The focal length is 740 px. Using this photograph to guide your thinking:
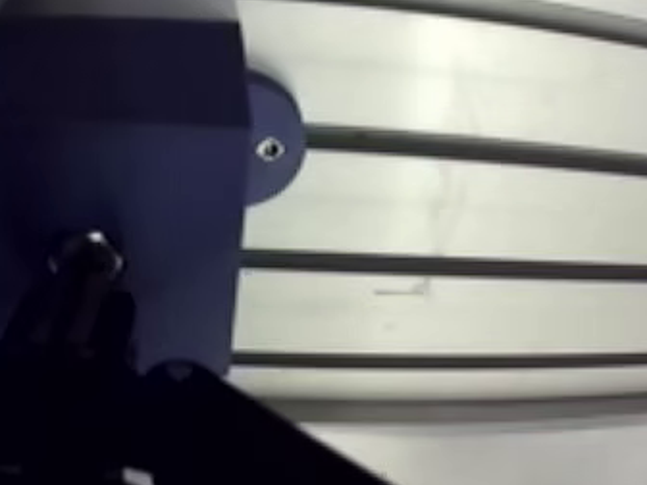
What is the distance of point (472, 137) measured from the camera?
0.249 metres

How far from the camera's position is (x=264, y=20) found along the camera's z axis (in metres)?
0.211

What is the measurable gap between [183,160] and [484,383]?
20.9cm

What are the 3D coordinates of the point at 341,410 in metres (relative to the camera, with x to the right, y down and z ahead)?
(0.009, 0.072, 0.313)

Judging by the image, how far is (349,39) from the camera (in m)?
0.218

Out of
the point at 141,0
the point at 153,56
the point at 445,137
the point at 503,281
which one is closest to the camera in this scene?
the point at 153,56

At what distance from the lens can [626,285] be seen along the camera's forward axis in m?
0.294

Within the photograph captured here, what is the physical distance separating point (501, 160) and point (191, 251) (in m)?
0.131

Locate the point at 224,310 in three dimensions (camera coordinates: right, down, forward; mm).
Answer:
(-24, 16, 175)

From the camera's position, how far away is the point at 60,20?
0.640ft

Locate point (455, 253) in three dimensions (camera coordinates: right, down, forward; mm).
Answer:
(49, 4, 271)

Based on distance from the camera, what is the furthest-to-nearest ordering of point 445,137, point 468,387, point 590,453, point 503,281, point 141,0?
point 590,453 > point 468,387 > point 503,281 > point 445,137 > point 141,0

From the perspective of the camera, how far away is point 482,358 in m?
0.310

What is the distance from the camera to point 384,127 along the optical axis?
0.776 ft

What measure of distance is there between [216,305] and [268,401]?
0.142m

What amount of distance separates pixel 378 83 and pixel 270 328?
106 millimetres

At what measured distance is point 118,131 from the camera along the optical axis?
148 mm

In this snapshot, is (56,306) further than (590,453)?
No

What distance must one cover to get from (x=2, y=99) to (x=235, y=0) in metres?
0.082

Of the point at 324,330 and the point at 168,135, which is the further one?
the point at 324,330

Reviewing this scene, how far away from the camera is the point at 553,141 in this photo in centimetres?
24.8

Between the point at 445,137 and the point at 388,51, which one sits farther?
the point at 445,137

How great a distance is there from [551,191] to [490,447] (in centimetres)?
13.0
